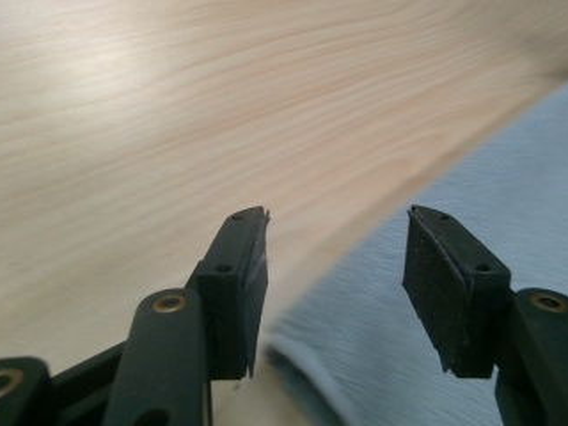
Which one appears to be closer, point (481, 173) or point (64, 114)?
point (64, 114)

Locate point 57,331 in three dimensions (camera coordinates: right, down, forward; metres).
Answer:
(-0.071, 0.037, 0.124)

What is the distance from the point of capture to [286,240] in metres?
0.16

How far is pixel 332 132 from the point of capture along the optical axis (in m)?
0.21

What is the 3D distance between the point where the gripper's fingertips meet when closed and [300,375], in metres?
0.04

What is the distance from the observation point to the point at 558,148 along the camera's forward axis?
0.754 ft

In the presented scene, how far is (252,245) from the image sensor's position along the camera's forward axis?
85mm

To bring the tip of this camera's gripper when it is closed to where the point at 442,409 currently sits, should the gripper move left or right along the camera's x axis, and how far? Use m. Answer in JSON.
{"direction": "right", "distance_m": 0.037}

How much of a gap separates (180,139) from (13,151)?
6.5cm

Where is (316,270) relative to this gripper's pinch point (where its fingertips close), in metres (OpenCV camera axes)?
(-0.001, 0.016, 0.044)

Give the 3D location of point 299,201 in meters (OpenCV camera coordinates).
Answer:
(0.007, -0.005, 0.175)

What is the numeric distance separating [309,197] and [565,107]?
20.4cm

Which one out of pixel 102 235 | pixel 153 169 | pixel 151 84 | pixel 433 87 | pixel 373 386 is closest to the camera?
pixel 373 386

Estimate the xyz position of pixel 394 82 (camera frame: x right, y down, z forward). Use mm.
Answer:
(73, -85, 248)

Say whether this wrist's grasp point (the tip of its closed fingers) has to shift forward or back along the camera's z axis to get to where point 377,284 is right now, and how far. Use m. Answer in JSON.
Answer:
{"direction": "forward", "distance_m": 0.036}

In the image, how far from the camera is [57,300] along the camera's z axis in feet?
0.42

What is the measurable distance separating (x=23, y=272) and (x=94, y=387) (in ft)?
0.29

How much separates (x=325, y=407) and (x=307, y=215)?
0.266 feet

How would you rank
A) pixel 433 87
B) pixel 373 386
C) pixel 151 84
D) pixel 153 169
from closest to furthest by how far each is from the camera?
pixel 373 386 < pixel 153 169 < pixel 151 84 < pixel 433 87

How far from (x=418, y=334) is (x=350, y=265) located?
3.6cm

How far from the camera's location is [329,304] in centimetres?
13.7

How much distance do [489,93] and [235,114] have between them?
18.9 cm

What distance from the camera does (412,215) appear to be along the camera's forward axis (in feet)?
0.32

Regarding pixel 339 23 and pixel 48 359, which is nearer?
pixel 48 359

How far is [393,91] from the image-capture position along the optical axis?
0.24 metres

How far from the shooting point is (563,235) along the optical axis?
193 mm

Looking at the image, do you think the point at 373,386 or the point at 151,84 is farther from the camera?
the point at 151,84
